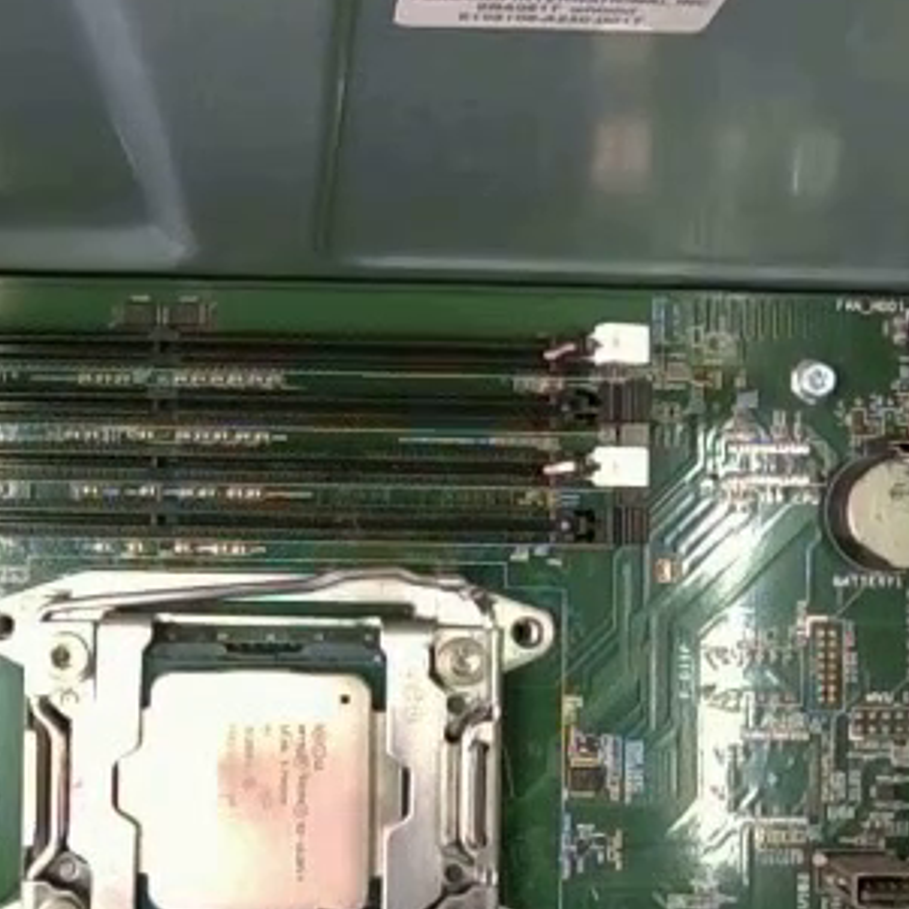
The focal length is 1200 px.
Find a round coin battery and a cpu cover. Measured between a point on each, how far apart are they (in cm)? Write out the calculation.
Round coin battery: at (895, 508), depth ≈ 21.1 cm
Cpu cover: at (67, 762), depth ≈ 20.8 cm
Difference in the image plane ≈ 15.3 cm
Depth difference = 21.1 - 20.8 = 0.3 cm
Straight-line distance = √(difference in the image plane² + depth difference²) = √(15.3² + 0.3²) = 15.3 cm
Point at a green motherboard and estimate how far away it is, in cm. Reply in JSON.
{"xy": [738, 702], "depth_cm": 21.5}
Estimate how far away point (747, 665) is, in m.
0.215
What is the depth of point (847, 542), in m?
0.213
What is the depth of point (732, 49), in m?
0.120
